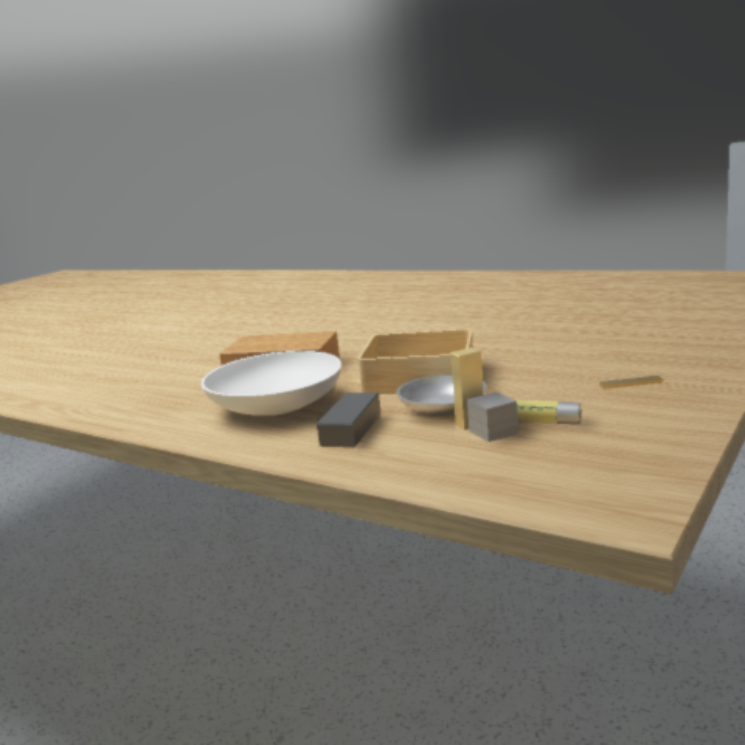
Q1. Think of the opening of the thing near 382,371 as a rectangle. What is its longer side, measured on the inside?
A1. around 0.120 m

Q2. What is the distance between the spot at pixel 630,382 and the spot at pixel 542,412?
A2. around 0.141 m

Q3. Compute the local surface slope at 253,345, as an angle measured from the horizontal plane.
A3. around 1°

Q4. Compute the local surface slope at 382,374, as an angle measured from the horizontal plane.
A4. around 90°

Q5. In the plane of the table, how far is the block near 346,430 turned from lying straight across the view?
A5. around 73°

